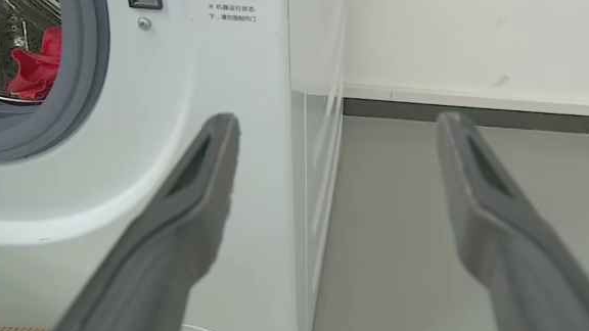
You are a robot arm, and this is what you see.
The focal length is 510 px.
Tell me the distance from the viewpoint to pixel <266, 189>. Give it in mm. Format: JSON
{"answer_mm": 396}

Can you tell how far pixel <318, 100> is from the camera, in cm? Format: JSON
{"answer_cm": 49.6}

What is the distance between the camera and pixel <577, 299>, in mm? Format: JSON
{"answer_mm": 71}

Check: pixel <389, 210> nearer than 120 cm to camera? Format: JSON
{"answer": true}

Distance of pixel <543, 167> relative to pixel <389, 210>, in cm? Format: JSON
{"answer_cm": 31.4}

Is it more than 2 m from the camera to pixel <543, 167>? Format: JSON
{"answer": false}

